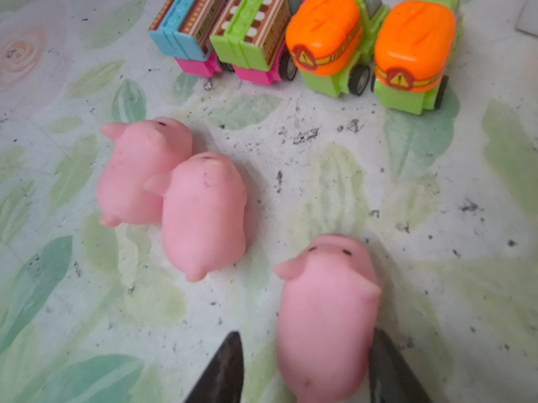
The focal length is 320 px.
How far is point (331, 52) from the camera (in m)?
0.12
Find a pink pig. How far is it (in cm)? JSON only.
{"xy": [321, 356], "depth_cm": 8.8}
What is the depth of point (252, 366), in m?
0.11
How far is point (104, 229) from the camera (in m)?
0.15
